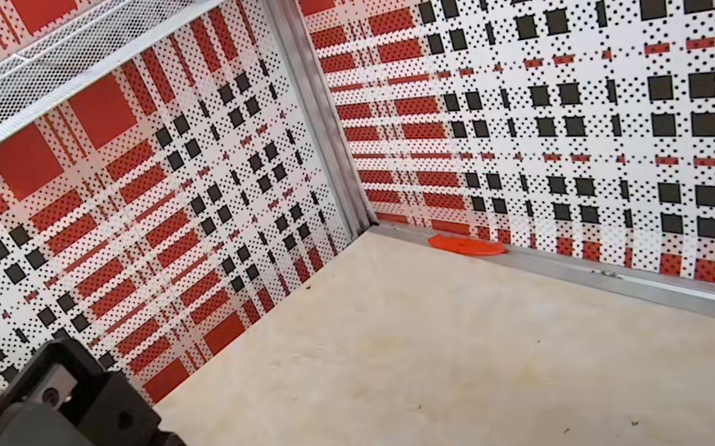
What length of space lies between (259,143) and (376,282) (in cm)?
26.3

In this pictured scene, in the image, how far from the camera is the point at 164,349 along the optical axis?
2.541ft

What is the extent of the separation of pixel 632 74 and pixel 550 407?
0.936 ft

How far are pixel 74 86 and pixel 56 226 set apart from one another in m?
0.176

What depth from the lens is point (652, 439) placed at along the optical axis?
0.469 metres

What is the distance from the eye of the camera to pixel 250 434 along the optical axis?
0.598 m

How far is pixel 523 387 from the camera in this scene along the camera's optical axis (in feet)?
1.800

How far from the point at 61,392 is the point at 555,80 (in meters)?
0.575

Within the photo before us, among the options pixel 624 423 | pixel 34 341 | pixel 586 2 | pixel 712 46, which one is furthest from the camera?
pixel 34 341

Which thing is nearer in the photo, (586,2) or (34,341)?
(586,2)

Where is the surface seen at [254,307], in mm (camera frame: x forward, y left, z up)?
(871, 167, -129)

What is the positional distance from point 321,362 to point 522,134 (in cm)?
32.9

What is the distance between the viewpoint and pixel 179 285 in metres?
0.781

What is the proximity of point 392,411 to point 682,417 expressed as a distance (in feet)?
0.761

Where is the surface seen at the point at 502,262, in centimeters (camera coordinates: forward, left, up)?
(74.3, -17.1, -5.2)

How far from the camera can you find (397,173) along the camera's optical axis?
34.10 inches

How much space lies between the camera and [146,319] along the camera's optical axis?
2.461ft

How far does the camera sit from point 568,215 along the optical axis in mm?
709

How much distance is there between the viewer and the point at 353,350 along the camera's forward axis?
2.202ft

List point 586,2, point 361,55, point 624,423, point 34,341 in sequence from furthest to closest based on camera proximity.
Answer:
point 361,55, point 34,341, point 586,2, point 624,423

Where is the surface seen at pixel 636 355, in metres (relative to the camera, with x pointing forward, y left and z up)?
(0.543, -0.237, -0.115)

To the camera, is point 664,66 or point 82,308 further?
point 82,308

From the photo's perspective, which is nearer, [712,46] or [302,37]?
[712,46]
